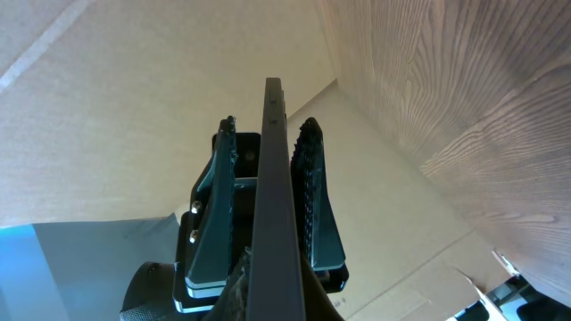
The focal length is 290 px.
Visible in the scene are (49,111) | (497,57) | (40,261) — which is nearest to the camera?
(497,57)

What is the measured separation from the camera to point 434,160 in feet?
2.147

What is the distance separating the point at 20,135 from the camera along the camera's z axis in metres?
0.434

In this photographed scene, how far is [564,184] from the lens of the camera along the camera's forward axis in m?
0.326

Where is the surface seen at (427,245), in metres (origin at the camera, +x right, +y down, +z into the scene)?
(0.416, 0.249, 0.828)

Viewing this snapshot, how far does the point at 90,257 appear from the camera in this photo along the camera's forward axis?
6.075 ft

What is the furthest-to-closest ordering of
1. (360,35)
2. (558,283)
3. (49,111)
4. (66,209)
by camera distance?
(66,209)
(558,283)
(360,35)
(49,111)

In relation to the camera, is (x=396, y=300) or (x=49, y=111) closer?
(x=49, y=111)

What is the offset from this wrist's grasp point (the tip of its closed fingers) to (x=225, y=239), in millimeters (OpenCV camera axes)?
(-27, 3, 41)

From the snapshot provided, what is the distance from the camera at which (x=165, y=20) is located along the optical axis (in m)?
0.423

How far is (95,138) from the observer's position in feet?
1.733

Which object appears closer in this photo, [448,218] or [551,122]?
[551,122]

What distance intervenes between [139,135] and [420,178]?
766mm

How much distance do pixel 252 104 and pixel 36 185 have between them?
0.484 meters

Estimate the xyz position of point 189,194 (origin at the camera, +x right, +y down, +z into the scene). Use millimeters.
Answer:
(-324, 124, 1006)

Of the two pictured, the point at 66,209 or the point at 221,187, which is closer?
the point at 221,187

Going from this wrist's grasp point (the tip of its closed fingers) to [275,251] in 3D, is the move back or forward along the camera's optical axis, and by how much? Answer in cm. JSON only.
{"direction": "back", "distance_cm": 2.5}

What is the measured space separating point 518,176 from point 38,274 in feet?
8.277

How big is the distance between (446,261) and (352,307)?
299mm

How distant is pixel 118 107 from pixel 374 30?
445 mm

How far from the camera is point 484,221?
66.2 cm

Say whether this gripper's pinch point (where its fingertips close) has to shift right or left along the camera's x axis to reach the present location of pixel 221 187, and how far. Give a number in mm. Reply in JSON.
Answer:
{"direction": "left", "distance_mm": 27}

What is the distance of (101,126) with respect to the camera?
51.1 centimetres

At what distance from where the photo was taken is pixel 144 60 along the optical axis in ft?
1.491

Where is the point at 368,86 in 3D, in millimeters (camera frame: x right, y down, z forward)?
(201, -171, 684)

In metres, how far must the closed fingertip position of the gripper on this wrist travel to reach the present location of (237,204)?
0.098

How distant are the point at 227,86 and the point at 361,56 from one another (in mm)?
289
